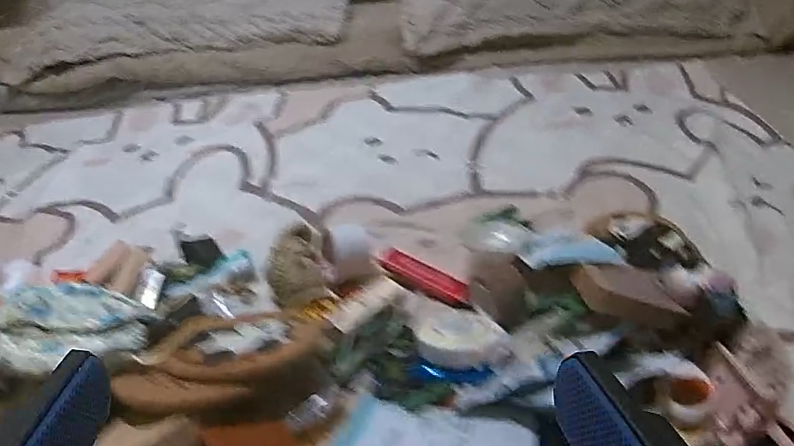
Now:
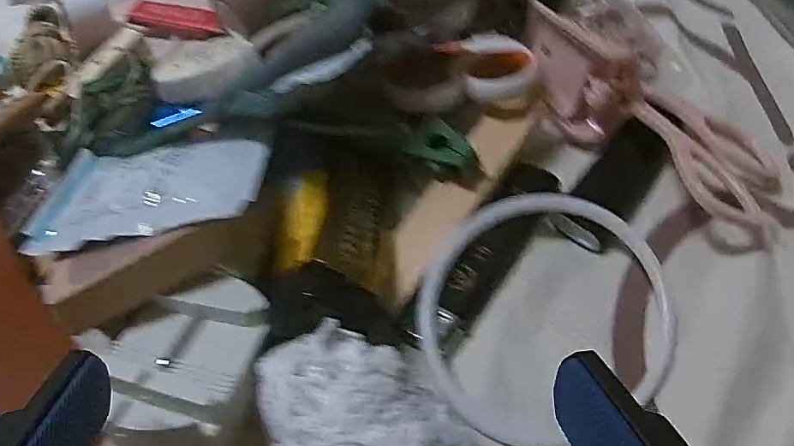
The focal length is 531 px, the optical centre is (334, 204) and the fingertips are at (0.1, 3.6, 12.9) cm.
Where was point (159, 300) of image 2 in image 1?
out of view
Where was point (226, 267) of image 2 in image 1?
out of view
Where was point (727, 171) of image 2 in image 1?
out of view
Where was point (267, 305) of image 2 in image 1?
out of view
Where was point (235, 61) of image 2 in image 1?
[495, 346]
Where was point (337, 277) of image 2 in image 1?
out of view
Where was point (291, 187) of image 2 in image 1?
out of view
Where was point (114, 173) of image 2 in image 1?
[410, 426]
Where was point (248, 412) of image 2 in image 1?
out of view
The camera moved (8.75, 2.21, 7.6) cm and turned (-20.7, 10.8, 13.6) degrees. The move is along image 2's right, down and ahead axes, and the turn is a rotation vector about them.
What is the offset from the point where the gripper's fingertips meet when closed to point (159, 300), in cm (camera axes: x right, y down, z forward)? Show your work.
Same point in image 1: out of view, so can't triangulate
Depth ≈ 16.7 cm
Right of the camera ≈ -5.8 cm
Down from the camera ≈ 3.2 cm
Offset = (right, down, depth) - fingertips = (-5.8, 3.2, 16.7) - (0.1, 3.6, 12.9) = (-5.9, -0.4, 3.8) cm
Would closing now pinch that exact spot? no
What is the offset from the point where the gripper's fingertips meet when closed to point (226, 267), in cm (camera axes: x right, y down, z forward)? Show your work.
Same point in image 1: out of view, so can't triangulate
Depth ≈ 16.8 cm
Right of the camera = (x - centre x) · depth / focal length = (226 - 334) · 16.8 / 531 = -3.4 cm
Down from the camera = (y - centre y) · depth / focal length = (267 - 204) · 16.8 / 531 = 2.0 cm
Offset = (right, down, depth) - fingertips = (-3.4, 2.0, 16.8) - (0.1, 3.6, 12.9) = (-3.5, -1.6, 3.9) cm
Would closing now pinch that exact spot? no
